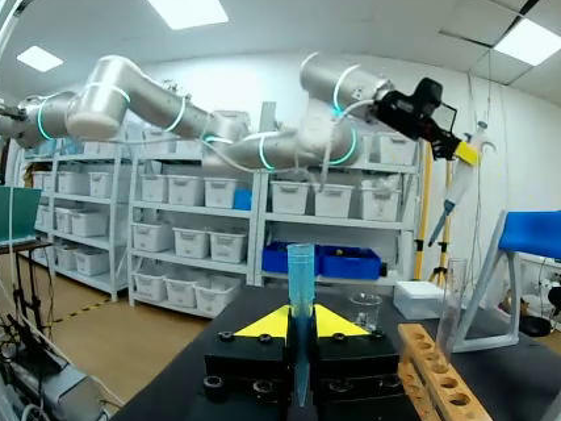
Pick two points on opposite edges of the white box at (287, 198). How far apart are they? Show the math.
Physical span ≈ 25.1 cm
Edges: (272, 198), (306, 198)
Span in the image = 306 − 272 = 34 px
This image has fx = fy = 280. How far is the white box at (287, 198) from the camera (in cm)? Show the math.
Distance = focal length × physical span ÷ span in the image = 280 × 25.1 ÷ 34 = 206.7 cm
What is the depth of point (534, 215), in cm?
32.3
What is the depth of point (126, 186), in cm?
234.3
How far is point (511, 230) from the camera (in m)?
0.37
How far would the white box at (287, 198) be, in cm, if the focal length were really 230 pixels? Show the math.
Distance = focal length × physical span ÷ span in the image = 230 × 25.1 ÷ 34 = 169.8 cm
